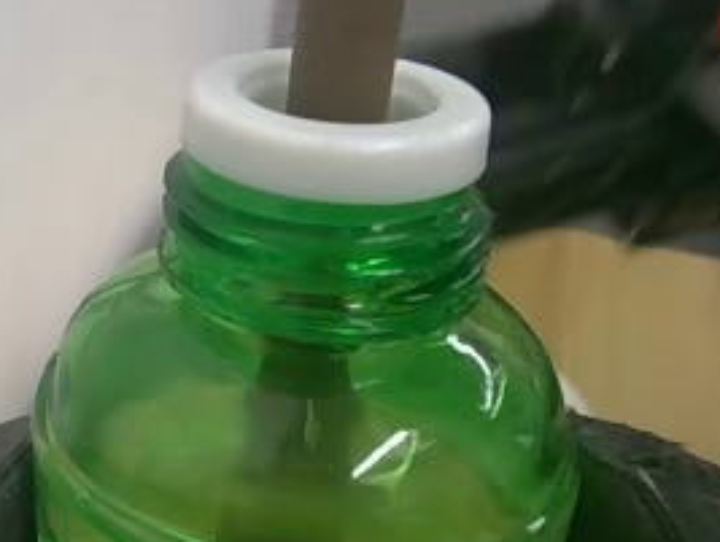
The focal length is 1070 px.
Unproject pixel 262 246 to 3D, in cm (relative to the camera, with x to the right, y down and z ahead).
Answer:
(-0.7, -0.2, 7.1)

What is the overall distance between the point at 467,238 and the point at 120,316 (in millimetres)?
26

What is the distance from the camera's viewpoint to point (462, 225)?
0.247ft

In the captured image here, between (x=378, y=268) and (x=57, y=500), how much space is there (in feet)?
0.096

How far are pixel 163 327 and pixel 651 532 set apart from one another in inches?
1.45

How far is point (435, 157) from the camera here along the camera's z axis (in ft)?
0.232

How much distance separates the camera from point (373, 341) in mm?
74

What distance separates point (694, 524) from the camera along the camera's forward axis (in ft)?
0.242

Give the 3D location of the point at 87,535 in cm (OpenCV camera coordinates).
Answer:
(-2.0, 1.9, 7.4)

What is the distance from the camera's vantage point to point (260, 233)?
71mm

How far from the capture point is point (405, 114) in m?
0.079

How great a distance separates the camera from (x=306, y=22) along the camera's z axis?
73 mm

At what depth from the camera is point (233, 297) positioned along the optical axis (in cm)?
7.3

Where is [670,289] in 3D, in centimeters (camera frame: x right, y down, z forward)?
(15.0, 1.0, 54.8)

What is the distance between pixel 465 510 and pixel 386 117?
1.12 inches

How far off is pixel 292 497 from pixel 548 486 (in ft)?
0.067

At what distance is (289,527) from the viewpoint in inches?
2.83
